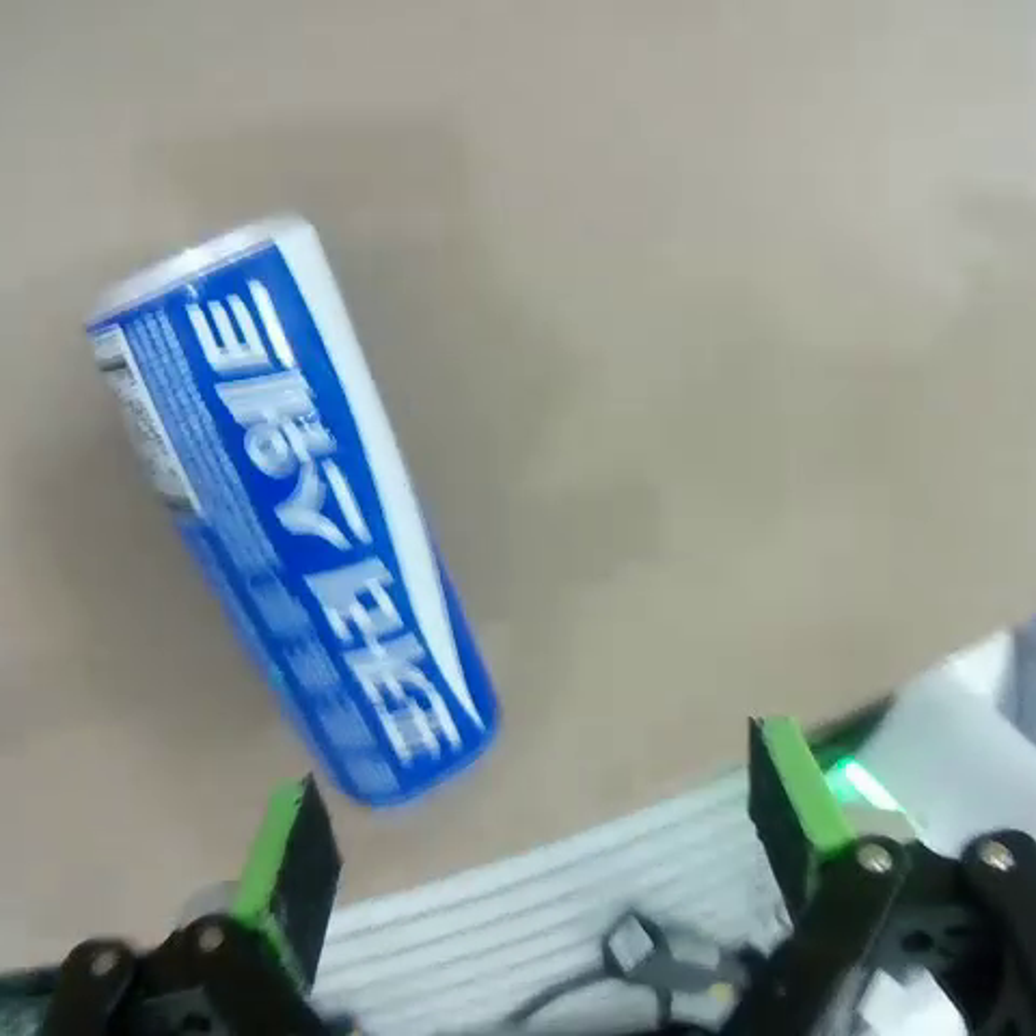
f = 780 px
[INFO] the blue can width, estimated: 5 cm.
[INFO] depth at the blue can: 13 cm.
